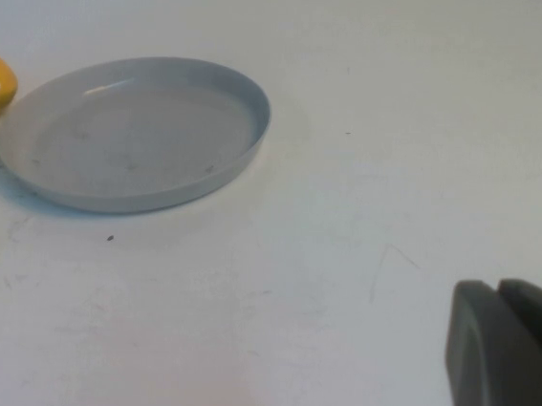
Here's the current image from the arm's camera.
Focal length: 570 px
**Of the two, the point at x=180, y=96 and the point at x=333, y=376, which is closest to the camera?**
I'd say the point at x=333, y=376.

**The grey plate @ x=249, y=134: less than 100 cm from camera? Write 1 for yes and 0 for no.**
1

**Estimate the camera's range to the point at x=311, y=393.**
Roughly 26.2 cm from the viewpoint.

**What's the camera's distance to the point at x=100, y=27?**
That's 58.4 cm.

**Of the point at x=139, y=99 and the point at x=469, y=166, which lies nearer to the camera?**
The point at x=469, y=166 is closer.

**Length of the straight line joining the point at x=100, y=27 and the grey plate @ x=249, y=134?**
They're about 25.3 cm apart.

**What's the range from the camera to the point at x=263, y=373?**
The camera is 27.0 cm from the point at x=263, y=373.

